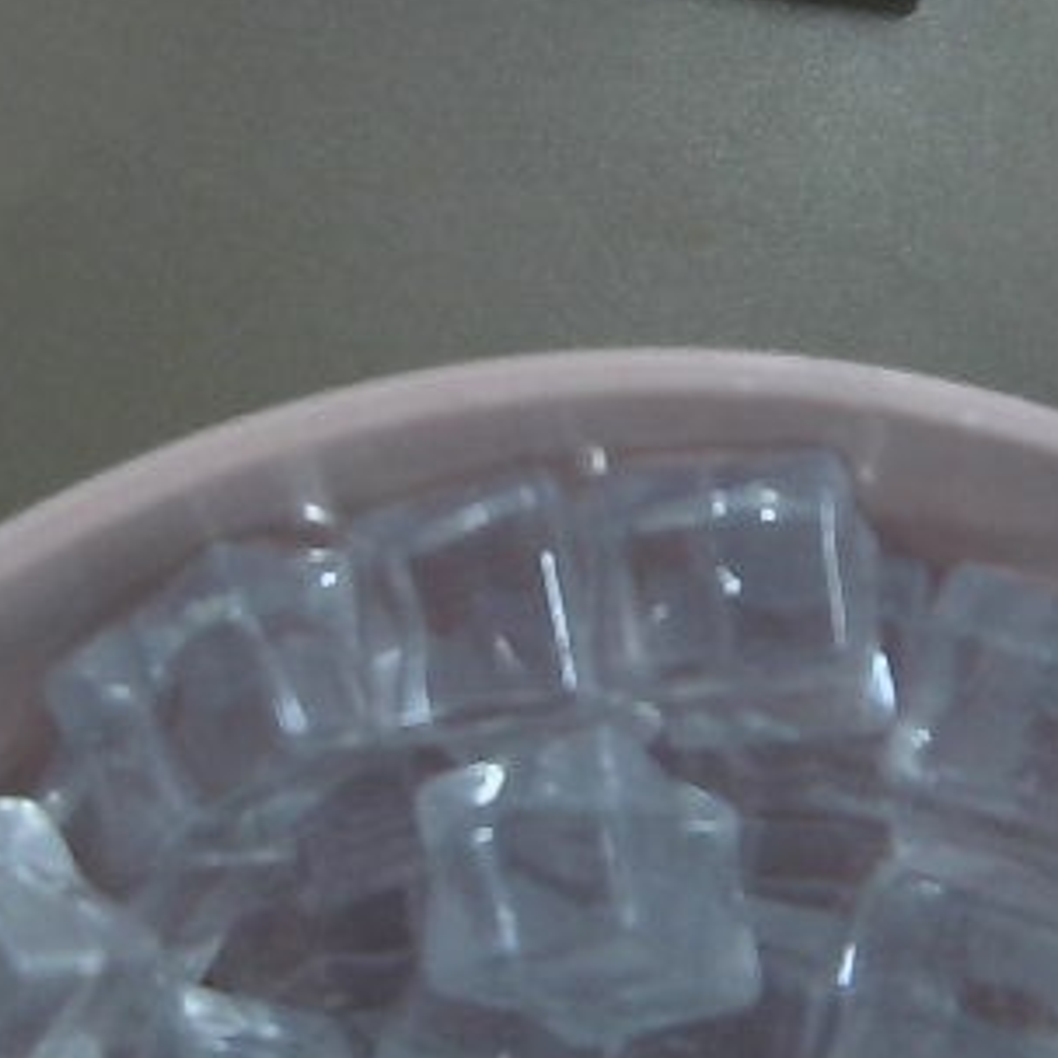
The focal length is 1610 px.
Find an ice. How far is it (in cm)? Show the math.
Pixel: (584, 902)
Edges: (427, 912), (735, 866)
Apparent size = sqrt((735 - 427)**2 + (912 - 866)**2) = 311 px
Real size ~ 3.0 cm
Depth = focal length * real size / apparent size = 1610 * 3.0 / 311 = 15.5 cm
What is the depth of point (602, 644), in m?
0.160
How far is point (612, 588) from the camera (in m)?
0.162
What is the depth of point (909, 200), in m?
0.238
